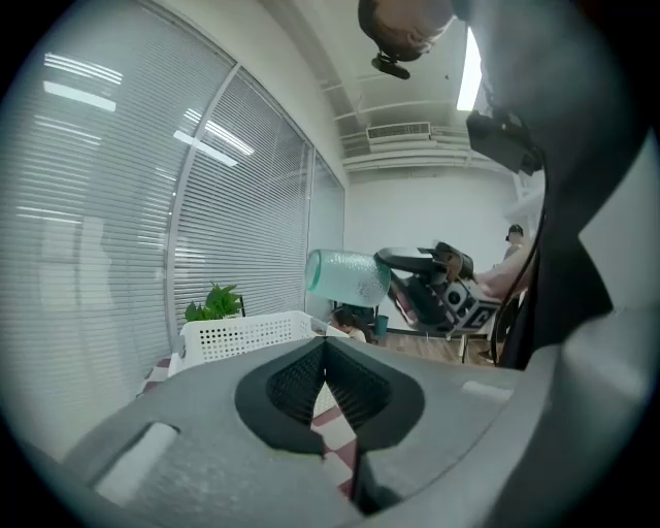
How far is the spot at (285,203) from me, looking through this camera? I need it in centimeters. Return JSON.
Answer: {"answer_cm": 119}
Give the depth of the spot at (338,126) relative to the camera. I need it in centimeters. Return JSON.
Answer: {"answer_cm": 215}
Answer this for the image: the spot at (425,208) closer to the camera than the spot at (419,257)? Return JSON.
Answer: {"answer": false}
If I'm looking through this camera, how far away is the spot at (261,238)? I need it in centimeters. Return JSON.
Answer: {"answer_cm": 99}
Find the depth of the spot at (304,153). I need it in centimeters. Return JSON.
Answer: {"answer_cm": 141}
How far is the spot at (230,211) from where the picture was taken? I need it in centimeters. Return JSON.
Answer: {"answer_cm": 76}
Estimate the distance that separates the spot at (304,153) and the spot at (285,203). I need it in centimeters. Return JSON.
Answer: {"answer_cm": 69}
